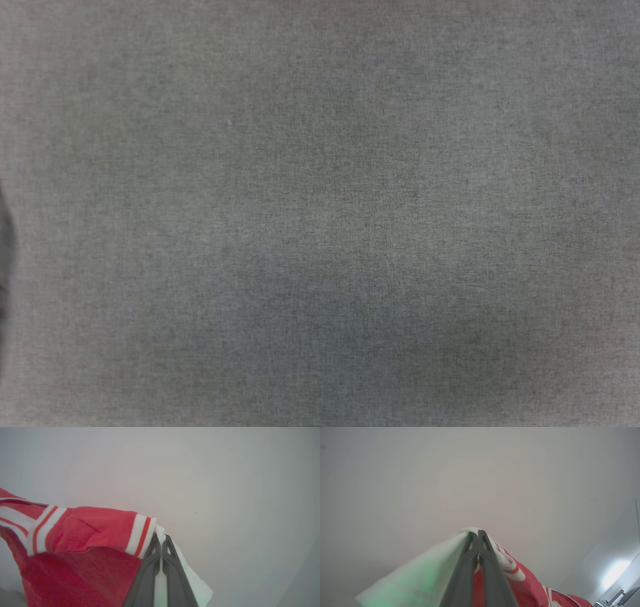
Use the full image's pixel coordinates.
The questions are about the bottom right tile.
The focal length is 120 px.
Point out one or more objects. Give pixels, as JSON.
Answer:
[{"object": "garment", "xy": [517, 579]}]

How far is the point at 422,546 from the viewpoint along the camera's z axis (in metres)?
0.22

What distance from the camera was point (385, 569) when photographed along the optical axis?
0.21 m

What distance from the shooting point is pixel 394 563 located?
0.21 meters
